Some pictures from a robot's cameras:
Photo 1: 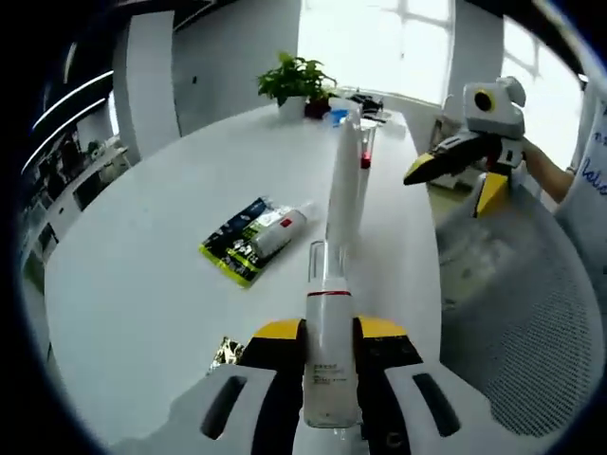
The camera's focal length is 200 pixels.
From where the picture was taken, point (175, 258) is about 247 mm away.
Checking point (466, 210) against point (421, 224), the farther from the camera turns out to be point (421, 224).
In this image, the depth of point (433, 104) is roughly 1655 mm.
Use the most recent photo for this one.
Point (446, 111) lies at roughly 1595 mm from the camera.
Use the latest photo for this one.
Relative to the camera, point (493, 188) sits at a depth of 129 mm.
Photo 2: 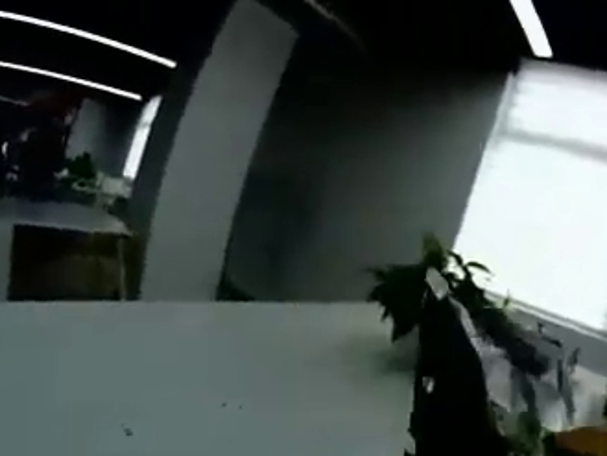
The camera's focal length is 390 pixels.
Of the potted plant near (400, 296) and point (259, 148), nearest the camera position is the potted plant near (400, 296).
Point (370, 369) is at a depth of 962 mm.
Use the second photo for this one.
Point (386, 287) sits 1113 mm from the camera.
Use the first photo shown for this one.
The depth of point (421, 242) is 294 mm.
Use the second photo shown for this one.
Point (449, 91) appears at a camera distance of 2740 mm.
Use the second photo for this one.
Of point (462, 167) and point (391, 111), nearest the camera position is point (462, 167).
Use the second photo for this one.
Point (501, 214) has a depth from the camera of 2337 mm.
